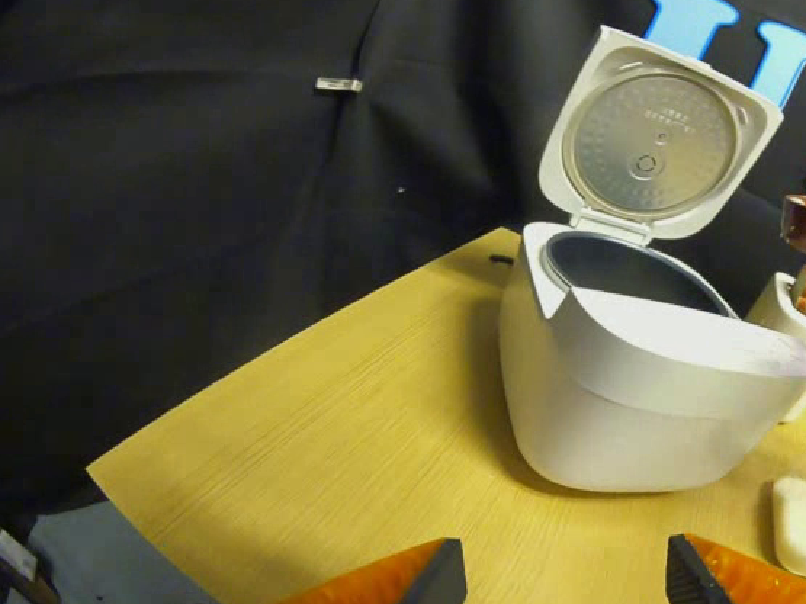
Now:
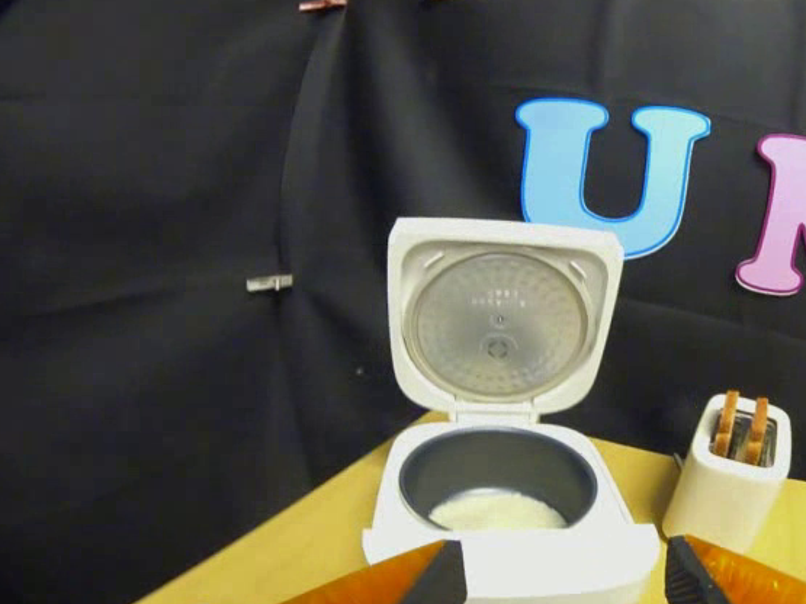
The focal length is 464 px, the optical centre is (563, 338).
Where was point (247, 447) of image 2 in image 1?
[260, 264]
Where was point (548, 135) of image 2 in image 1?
[677, 17]
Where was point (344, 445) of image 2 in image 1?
[367, 266]
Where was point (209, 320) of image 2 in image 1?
[269, 109]
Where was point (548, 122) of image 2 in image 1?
[680, 6]
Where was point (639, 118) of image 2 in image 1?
[765, 29]
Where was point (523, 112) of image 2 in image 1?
out of view
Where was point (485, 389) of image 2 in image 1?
[614, 201]
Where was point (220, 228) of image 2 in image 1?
[309, 23]
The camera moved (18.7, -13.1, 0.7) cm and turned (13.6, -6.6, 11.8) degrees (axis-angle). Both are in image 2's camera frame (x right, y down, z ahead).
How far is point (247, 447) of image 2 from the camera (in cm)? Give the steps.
Match in image 1: (260, 264)
Lens distortion: too large to triangulate
Depth ~ 81.1 cm
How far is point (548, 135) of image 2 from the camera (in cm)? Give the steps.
Match in image 1: (677, 17)
Lens distortion: too large to triangulate
Depth ~ 72.9 cm
